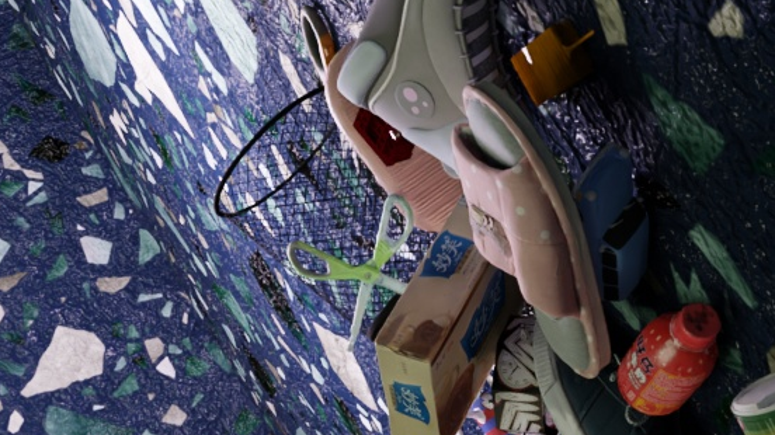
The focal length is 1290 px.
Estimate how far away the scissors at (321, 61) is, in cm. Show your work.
Edge pixels: (307, 4), (355, 149)
Real size parallel to the image plane ≈ 16.8 cm
Size in pixels = √((355 − 307)² + (149 − 4)²) = 153 px
Distance = focal length × real size / size in pixels = 1290 × 16.8 / 153 = 141.6 cm
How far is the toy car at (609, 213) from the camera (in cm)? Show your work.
Edge pixels: (598, 153), (634, 291)
Real size parallel to the image plane ≈ 10.8 cm
Size in pixels = √((634 − 598)² + (291 − 153)²) = 143 px
Distance = focal length × real size / size in pixels = 1290 × 10.8 / 143 = 97.4 cm
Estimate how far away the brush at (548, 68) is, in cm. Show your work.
Edge pixels: (518, 78), (595, 30)
Real size parallel to the image plane ≈ 6.6 cm
Size in pixels = √((595 − 518)² + (78 − 30)²) = 91 px
Distance = focal length × real size / size in pixels = 1290 × 6.6 / 91 = 93.6 cm
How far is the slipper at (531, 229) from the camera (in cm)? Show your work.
Edge pixels: (465, 85), (596, 377)
Real size parallel to the image plane ≈ 23.9 cm
Size in pixels = √((596 − 465)² + (377 − 85)²) = 320 px
Distance = focal length × real size / size in pixels = 1290 × 23.9 / 320 = 96.3 cm
